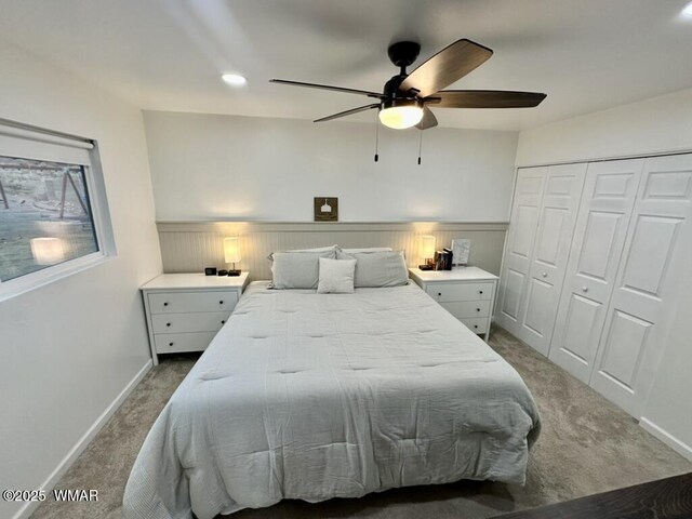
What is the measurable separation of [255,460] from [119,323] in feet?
5.32

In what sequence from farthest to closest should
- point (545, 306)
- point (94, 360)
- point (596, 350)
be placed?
point (545, 306)
point (596, 350)
point (94, 360)

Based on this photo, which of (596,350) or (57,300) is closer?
(57,300)

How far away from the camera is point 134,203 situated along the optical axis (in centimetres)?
247

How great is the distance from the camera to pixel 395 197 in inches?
127

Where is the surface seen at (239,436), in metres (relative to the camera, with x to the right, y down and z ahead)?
(-0.49, 0.81, 1.32)

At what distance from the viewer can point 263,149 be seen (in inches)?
114

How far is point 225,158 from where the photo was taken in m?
2.87

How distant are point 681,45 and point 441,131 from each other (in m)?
1.89

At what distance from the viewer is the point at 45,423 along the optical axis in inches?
60.4

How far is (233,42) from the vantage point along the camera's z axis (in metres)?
1.43

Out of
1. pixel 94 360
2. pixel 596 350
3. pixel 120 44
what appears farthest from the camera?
pixel 596 350

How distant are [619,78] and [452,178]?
161 cm

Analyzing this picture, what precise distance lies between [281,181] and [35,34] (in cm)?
184

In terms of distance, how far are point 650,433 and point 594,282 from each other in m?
1.09

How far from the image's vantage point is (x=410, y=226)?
3.27 meters

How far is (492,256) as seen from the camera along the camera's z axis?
3514 millimetres

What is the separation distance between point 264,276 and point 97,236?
1431 millimetres

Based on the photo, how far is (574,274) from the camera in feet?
8.52

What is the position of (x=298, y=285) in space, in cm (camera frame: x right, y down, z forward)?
(-44, 25, 272)

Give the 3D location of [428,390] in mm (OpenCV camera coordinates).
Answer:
(412, 654, 1444)

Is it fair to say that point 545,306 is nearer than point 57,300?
No
